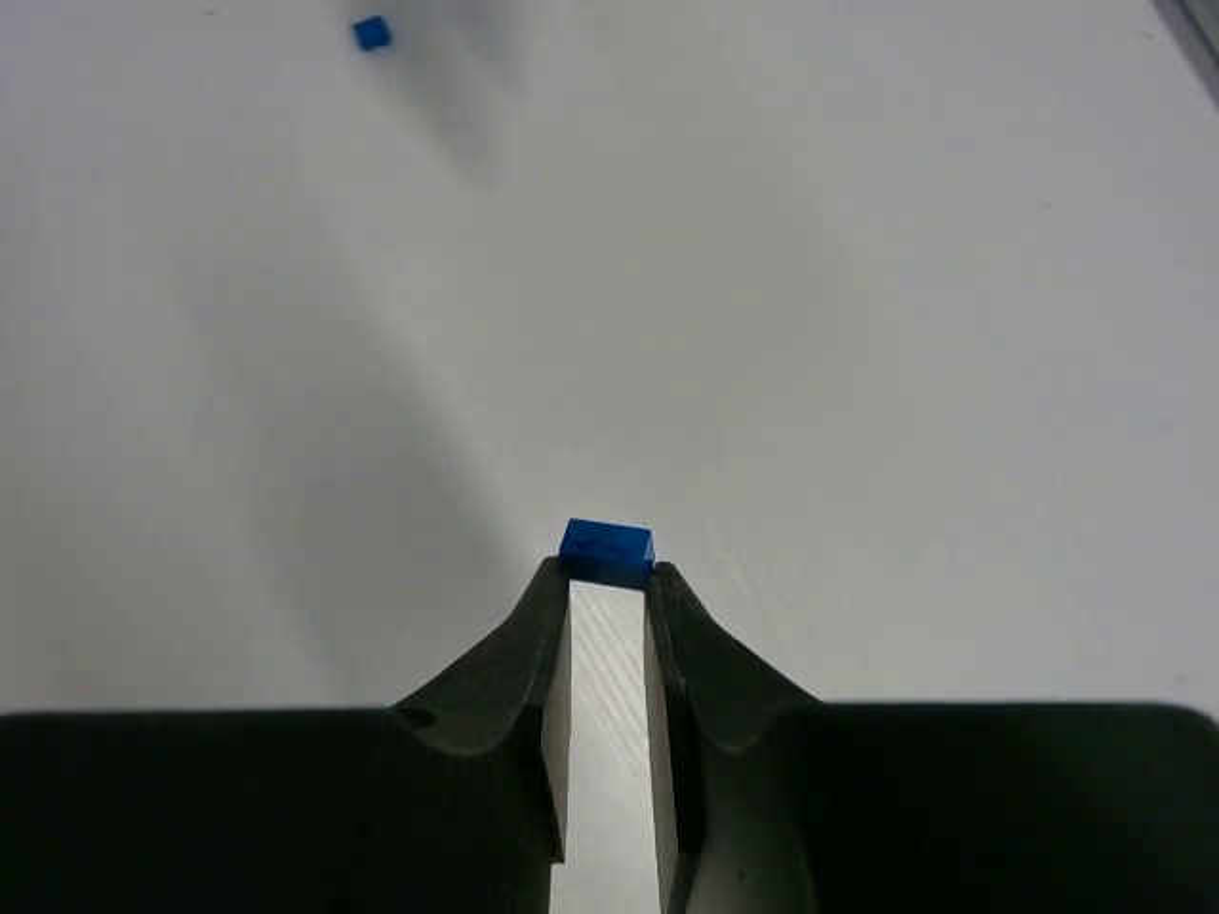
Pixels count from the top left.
[request] How wide is the tiny blue lego at 599,553, so I know how far to open the claw, in millimeters?
[reply] 11
[request] Estimate the distance between the camera and the tiny blue lego at 599,553. Answer in millimeters.
[reply] 133
[request] how big is the tiny blue lego at 599,553 lengthwise
Answer in millimeters.
[reply] 17
